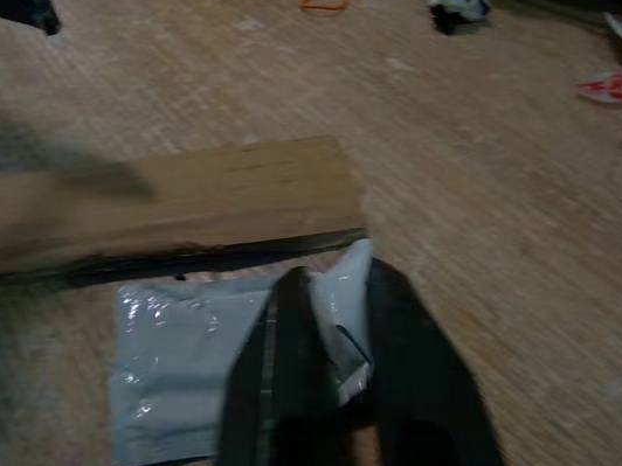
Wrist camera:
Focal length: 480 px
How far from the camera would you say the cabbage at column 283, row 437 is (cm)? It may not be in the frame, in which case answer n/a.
n/a
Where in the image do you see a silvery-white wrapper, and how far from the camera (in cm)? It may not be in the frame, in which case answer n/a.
column 187, row 368, 9.8 cm
